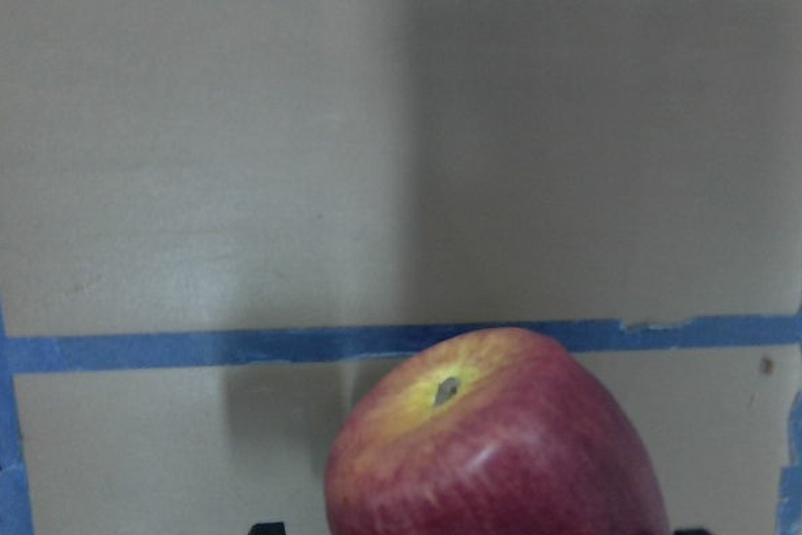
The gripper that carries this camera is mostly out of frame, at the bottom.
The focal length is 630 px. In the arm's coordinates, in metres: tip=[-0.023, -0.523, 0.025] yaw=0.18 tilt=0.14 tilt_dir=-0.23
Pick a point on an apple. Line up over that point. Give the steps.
Apple: at (496, 505)
Where the gripper would land: (474, 533)
Offset right in the image ~ -0.002 m
Offset up in the image ~ 0.023 m
Image right, in the arm's axes = (cos(yaw), sin(yaw)) = (cos(0.18), sin(0.18)) = (0.984, 0.179)
Image up, in the arm's axes = (-sin(yaw), cos(yaw)) = (-0.179, 0.984)
Move = offset right * image right + offset up * image up = -0.002 * (0.984, 0.179) + 0.023 * (-0.179, 0.984) = (-0.006, 0.022) m
New position = tip + move = (-0.023, -0.523) + (-0.006, 0.022) = (-0.029, -0.501) m
Distance to move = sqrt((-0.006)**2 + 0.022**2) = 0.023 m
Lined up before moving (within 0.02 m)? 0.023 >= 0.02, so no
